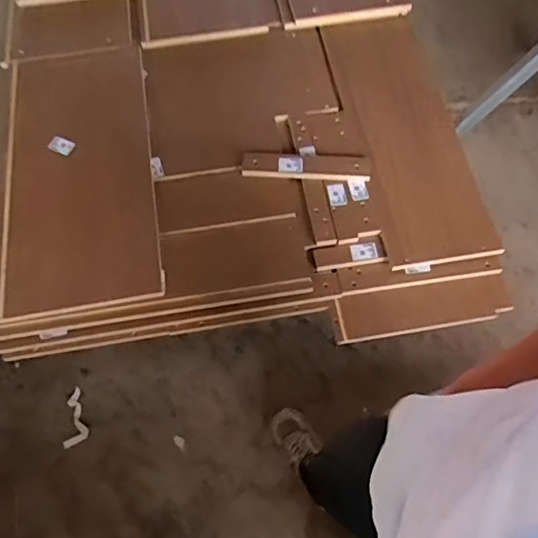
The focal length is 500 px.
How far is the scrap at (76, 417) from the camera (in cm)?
147.4
